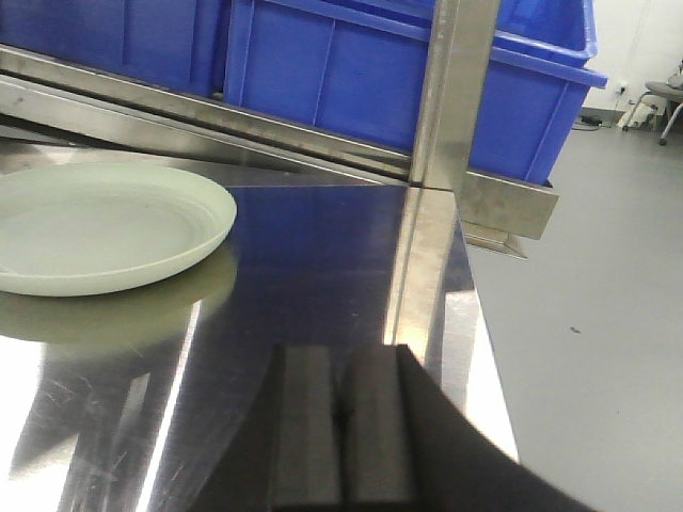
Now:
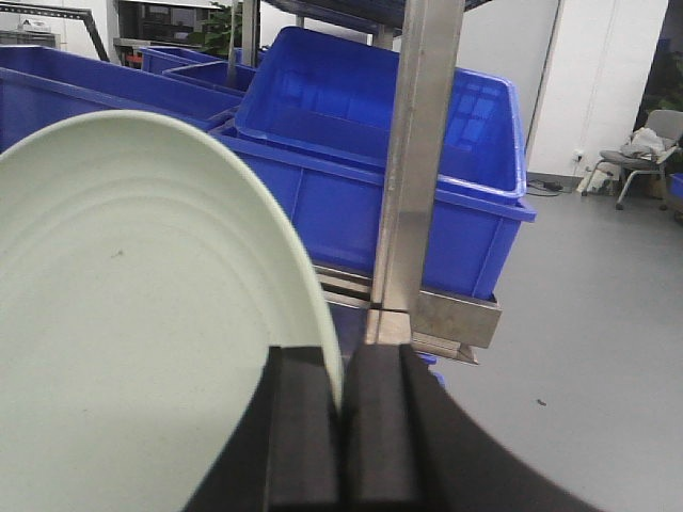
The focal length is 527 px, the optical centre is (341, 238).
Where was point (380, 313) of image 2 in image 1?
[421, 191]
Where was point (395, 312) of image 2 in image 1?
[438, 190]
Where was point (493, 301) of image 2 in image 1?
[549, 186]
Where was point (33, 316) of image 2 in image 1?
out of view
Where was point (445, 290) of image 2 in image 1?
[495, 172]
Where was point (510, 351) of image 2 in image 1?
[543, 281]
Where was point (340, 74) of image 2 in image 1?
out of view
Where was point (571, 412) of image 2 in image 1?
[606, 340]
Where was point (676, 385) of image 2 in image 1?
out of view
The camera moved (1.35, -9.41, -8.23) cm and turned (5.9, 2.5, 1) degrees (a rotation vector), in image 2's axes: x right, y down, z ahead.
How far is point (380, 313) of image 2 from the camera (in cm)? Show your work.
Same point in image 1: (421, 191)
Lens distortion: small
Corrected for the turn = (421, 191) rotated by (-5.9, -2.5, -1) degrees = (397, 244)
Disparity in y = 244 - 313 = -69 px
Pixels from centre = 244 - 238 = 6 px
Depth = (focal length * move down - pixels from centre * move ahead) / disparity = (527 * (-9.41) - 6 * (-8.23)) / (-69) = (-4959.07 - (-49.38)) / (-69) = -4909.69 / (-69) = 71.2 cm
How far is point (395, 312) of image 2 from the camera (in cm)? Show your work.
Same point in image 1: (438, 190)
Lens distortion: small
Corrected for the turn = (438, 190) rotated by (-5.9, -2.5, -1) degrees = (414, 243)
Disparity in y = 243 - 312 = -69 px
Pixels from centre = 243 - 238 = 5 px
Depth = (focal length * move down - pixels from centre * move ahead) / disparity = (527 * (-9.41) - 5 * (-8.23)) / (-69) = (-4959.07 - (-41.15)) / (-69) = -4917.92 / (-69) = 71.3 cm
